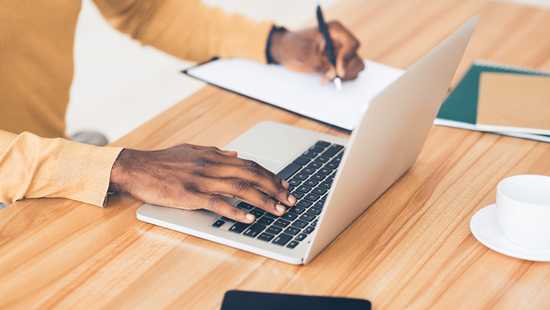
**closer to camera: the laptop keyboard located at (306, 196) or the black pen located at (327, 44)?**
the laptop keyboard

